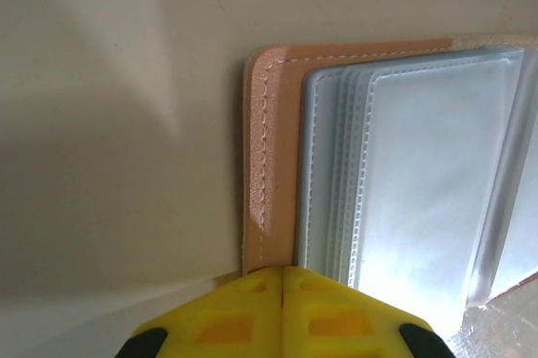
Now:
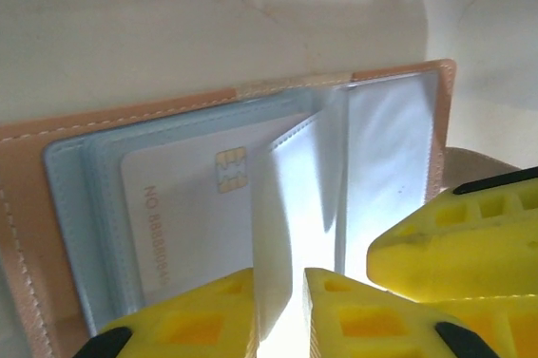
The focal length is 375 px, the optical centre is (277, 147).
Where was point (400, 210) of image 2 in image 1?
out of view
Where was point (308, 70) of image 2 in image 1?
[504, 34]
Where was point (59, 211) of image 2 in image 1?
[309, 139]
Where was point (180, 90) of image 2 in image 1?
[404, 36]
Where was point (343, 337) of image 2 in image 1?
on the gripper
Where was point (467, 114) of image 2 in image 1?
out of view
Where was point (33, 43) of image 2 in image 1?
out of view
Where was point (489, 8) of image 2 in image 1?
out of view
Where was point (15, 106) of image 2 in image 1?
[281, 28]
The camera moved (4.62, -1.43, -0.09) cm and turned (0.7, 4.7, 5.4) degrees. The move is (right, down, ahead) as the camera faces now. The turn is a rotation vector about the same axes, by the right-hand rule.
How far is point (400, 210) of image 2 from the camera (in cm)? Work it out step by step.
In image 1: out of view, so can't triangulate
Depth by eye ≈ 15.5 cm
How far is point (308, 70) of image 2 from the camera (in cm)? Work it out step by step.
In image 1: (504, 34)
Lens distortion: small
Corrected for the turn = (504, 34) rotated by (-0.7, -4.7, -5.4) degrees = (452, 25)
Parallax in x = 452 - 308 = 144 px
Pixels from centre = 452 - 277 = 175 px
Depth = (focal length × move right - pixels from centre × move ahead) / parallax = (375 × 4.62 - 175 × (-0.09)) / 144 = (1732.5 - (-15.75)) / 144 = 1748.25 / 144 = 12.1 cm
